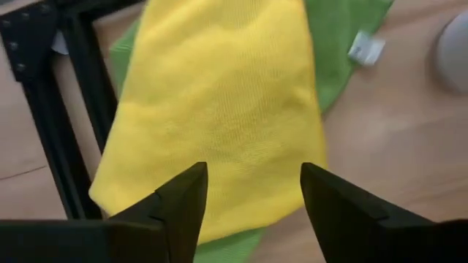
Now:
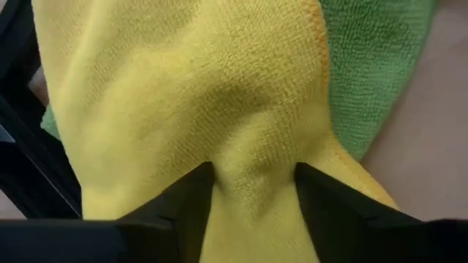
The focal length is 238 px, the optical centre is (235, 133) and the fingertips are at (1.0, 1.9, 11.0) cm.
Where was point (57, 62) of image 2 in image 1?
[155, 14]
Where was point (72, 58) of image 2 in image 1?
[168, 16]
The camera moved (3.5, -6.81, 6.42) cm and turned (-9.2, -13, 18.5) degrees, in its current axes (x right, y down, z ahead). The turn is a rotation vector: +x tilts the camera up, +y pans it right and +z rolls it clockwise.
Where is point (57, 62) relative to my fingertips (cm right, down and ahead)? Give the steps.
Same point in image 1: (155, 14)
Lens distortion: small
Corrected for the turn = (155, 14) rotated by (9.2, 13, -18.5) degrees = (167, -2)
Disparity in x = 167 − 57 = 110 px
Pixels from centre = 167 − 235 = -68 px
Depth = (focal length × move right − pixels from centre × move ahead) / disparity = (238 × 3.5 − (-68) × 6.42) / 110 = (833 − (-436.56)) / 110 = 1269.56 / 110 = 11.5 cm
Right of the camera ≈ -8.8 cm
Down from the camera ≈ -3.5 cm
Offset = (right, down, depth) − fingertips = (-8.8, -3.5, 11.5) − (1.0, 1.9, 11.0) = (-9.8, -5.4, 0.5) cm
Between the fingers? no
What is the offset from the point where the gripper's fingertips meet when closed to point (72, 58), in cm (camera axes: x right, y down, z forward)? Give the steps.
Same point in image 1: (168, 16)
Lens distortion: small
Corrected for the turn = (168, 16) rotated by (9.2, 13, -18.5) degrees = (179, -6)
Disparity in x = 179 − 72 = 107 px
Pixels from centre = 179 − 235 = -56 px
Depth = (focal length × move right − pixels from centre × move ahead) / disparity = (238 × 3.5 − (-56) × 6.42) / 107 = (833 − (-359.52)) / 107 = 1192.52 / 107 = 11.1 cm
Right of the camera ≈ -7.8 cm
Down from the camera ≈ -3.5 cm
Offset = (right, down, depth) − fingertips = (-7.8, -3.5, 11.1) − (1.0, 1.9, 11.0) = (-8.8, -5.4, 0.1) cm
Between the fingers? no
